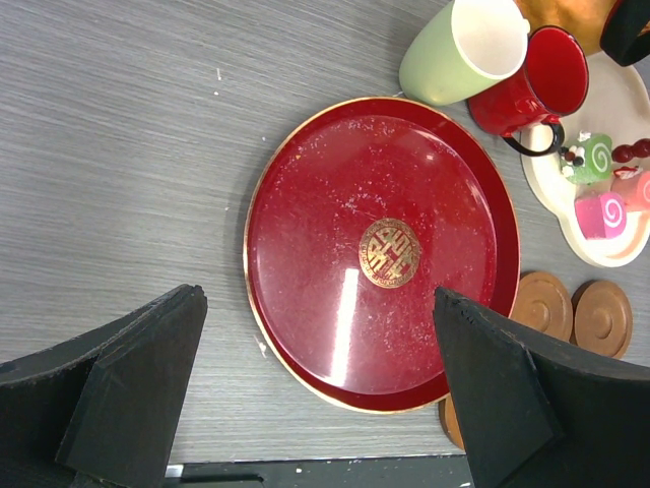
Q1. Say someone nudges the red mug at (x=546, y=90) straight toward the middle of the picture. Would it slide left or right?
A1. Left

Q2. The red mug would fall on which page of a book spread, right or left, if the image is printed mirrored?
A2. Left

